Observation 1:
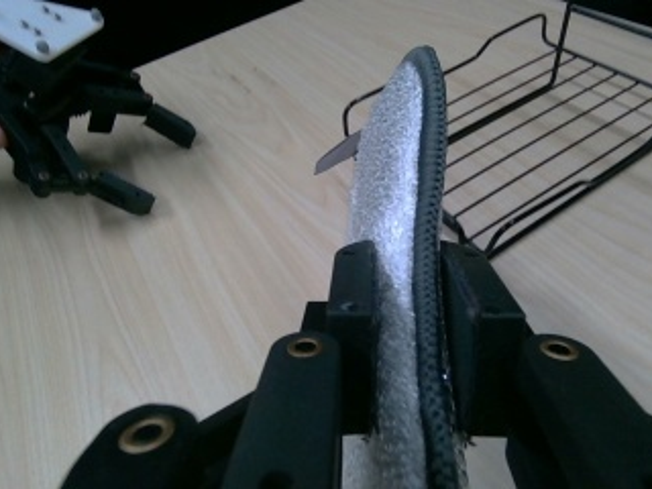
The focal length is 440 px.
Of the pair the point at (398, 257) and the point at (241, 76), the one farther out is the point at (241, 76).
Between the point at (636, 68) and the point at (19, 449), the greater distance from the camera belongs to the point at (636, 68).
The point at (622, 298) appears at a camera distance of 22.8 cm.
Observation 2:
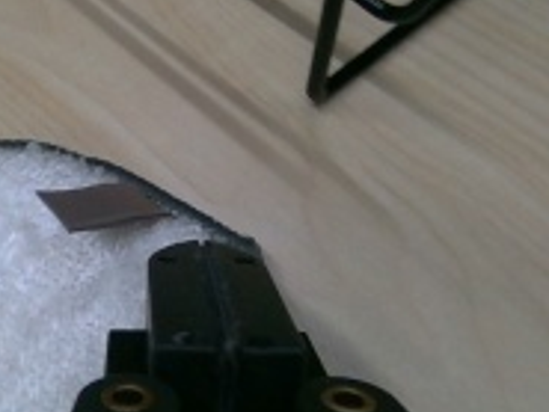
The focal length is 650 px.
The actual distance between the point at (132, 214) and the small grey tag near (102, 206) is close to 0.7 cm.
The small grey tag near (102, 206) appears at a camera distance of 13.0 cm.
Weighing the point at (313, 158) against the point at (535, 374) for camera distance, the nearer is the point at (535, 374).
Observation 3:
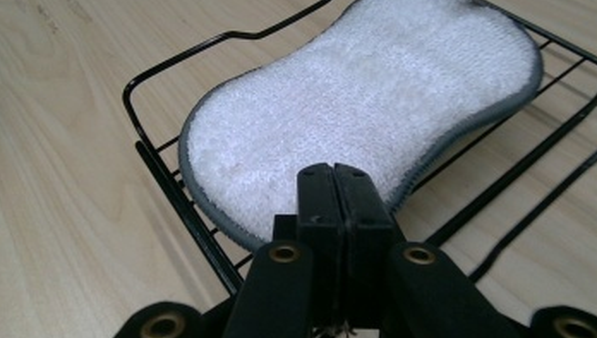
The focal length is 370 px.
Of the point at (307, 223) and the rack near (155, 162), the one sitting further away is the rack near (155, 162).
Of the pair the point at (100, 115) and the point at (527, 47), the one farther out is the point at (100, 115).
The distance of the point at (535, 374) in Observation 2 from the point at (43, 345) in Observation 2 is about 9.1 cm.
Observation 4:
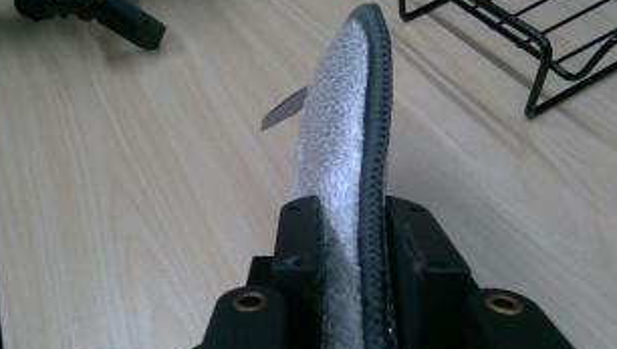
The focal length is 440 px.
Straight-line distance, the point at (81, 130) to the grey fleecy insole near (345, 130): 22.1 cm.
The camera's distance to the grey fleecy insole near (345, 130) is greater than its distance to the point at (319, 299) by 3.7 cm.
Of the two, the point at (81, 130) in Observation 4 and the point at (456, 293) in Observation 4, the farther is the point at (81, 130) in Observation 4.
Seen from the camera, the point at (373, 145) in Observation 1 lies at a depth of 13.8 cm.
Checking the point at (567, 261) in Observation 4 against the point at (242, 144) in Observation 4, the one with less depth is the point at (567, 261) in Observation 4.
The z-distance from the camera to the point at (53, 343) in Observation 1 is 28.9 cm.
